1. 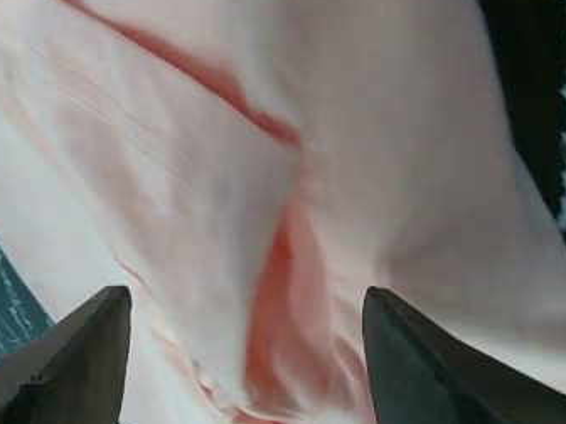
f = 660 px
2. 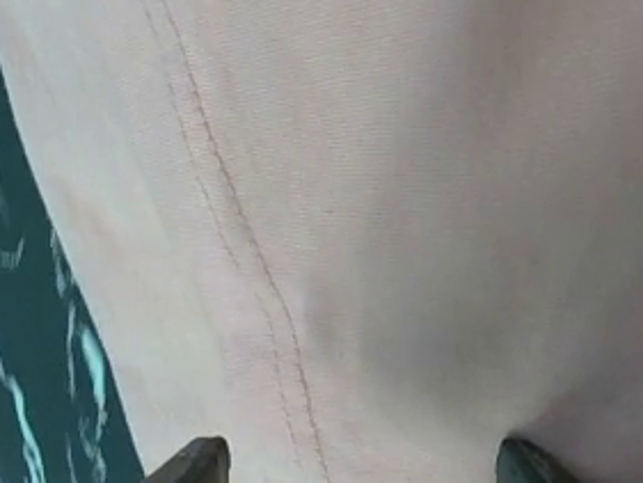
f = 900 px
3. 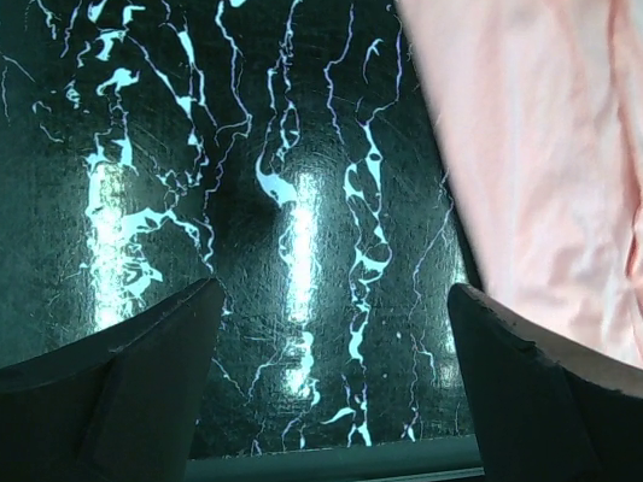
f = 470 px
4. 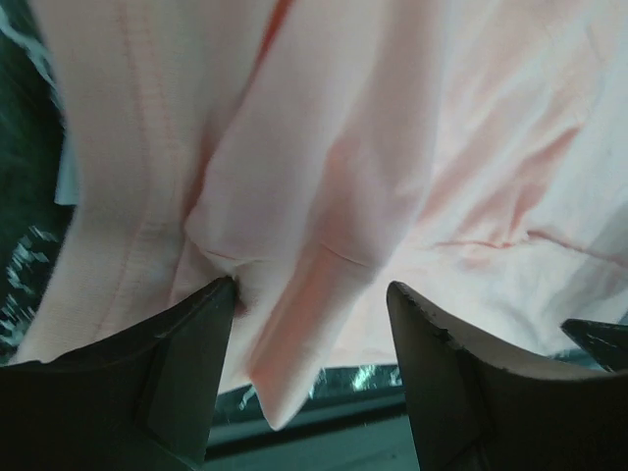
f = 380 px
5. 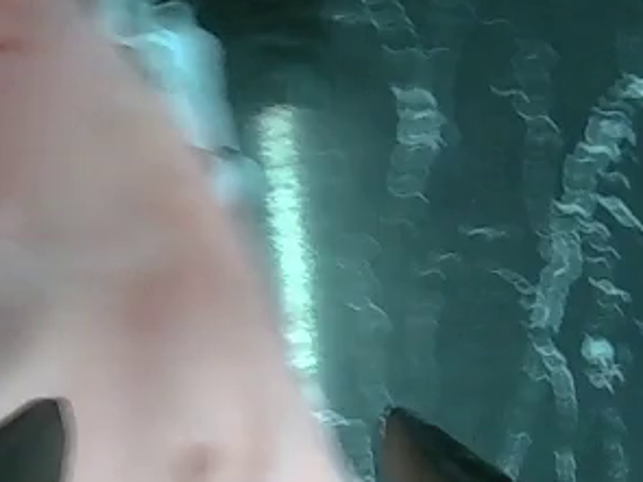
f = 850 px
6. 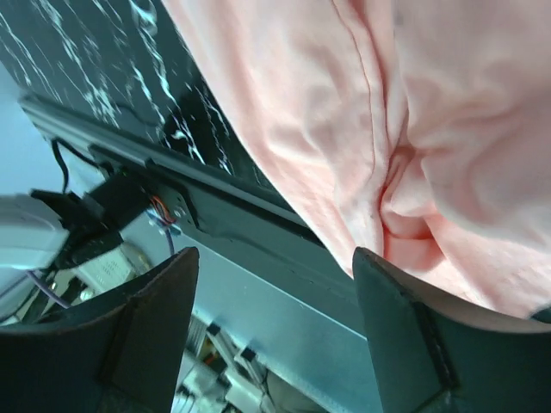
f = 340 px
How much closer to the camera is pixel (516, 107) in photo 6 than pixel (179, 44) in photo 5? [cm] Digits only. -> 4.6
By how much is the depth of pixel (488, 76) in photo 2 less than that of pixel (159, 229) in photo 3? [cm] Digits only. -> 14.7
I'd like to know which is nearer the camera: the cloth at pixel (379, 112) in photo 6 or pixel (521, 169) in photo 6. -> pixel (521, 169) in photo 6
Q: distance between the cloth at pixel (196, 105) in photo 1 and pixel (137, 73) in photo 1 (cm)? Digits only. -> 1.9
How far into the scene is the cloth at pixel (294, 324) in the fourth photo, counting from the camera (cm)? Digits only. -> 16.9
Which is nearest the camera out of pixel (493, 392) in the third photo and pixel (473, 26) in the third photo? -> pixel (493, 392) in the third photo
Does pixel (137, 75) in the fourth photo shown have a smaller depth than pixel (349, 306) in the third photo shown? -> Yes
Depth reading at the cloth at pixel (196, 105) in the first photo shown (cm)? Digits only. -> 15.7
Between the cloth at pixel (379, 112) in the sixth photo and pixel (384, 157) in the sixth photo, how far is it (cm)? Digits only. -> 2.3
